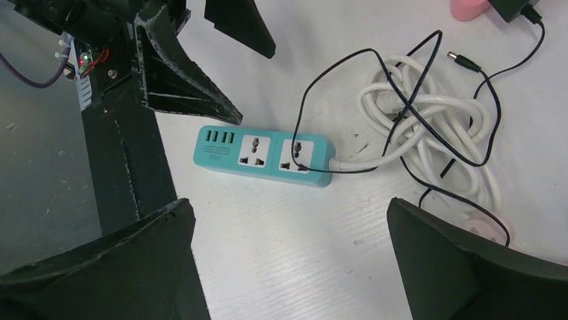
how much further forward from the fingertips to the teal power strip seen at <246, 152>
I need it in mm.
164 mm

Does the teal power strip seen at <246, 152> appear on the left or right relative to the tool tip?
left

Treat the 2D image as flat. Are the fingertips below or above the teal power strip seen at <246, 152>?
below

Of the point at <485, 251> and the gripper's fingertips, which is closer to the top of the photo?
the gripper's fingertips

